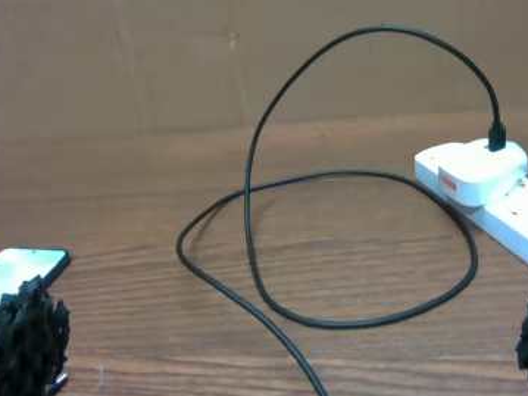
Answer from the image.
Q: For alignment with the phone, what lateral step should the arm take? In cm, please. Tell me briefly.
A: Estimate: 25.4 centimeters left.
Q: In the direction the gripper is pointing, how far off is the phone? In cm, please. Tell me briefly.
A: 26.3 centimeters in the pointing direction.
